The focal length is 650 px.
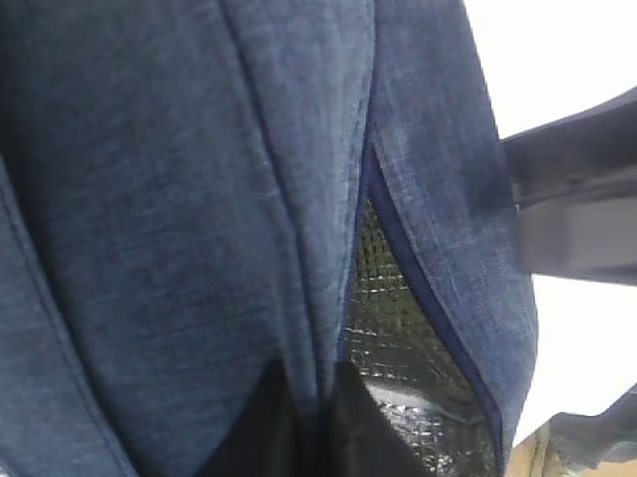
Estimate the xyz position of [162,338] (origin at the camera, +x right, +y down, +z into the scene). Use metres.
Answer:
(-0.029, 0.018, 0.119)

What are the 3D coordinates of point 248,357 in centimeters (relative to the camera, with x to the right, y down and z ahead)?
(-1.2, 2.1, 11.5)

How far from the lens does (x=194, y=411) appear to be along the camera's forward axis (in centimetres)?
12.2

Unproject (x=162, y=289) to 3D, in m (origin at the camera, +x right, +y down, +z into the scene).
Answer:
(-0.028, 0.009, 0.116)

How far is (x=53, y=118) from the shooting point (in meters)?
0.112

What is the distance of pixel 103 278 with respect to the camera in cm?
11.9

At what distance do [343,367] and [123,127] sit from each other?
0.055m

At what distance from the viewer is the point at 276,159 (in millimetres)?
102

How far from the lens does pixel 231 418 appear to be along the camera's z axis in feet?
0.391

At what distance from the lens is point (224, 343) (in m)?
0.116

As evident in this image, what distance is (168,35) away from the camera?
102 mm

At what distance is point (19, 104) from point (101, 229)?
0.085 ft

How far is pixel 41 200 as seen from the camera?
0.118 meters

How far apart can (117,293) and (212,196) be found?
0.094 feet

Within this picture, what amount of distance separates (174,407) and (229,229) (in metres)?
0.039

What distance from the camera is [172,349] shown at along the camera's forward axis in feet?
0.391

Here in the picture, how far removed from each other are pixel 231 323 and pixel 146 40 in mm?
49

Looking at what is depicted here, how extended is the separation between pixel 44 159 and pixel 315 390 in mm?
63
